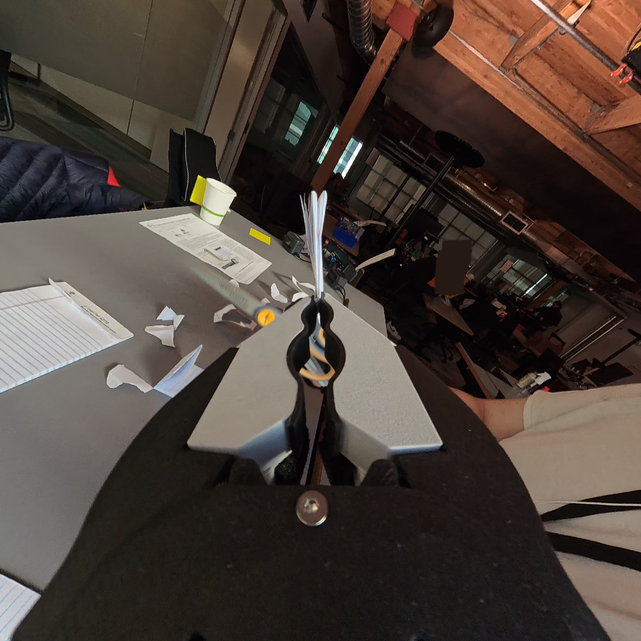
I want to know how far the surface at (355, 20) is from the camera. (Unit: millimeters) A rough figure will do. Roughly 2881 mm.
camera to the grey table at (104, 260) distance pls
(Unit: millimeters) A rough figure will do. Roughly 467 mm.
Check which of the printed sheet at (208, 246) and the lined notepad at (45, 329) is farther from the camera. The printed sheet.
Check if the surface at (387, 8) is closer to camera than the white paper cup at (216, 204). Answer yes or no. No.
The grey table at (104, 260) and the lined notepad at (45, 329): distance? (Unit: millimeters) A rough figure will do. Roughly 193 mm.
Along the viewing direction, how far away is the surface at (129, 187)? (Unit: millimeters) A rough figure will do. Roughly 2796 mm.
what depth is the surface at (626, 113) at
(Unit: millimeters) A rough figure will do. Roughly 2732 mm.
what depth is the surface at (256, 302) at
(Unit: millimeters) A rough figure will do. Roughly 586 mm.
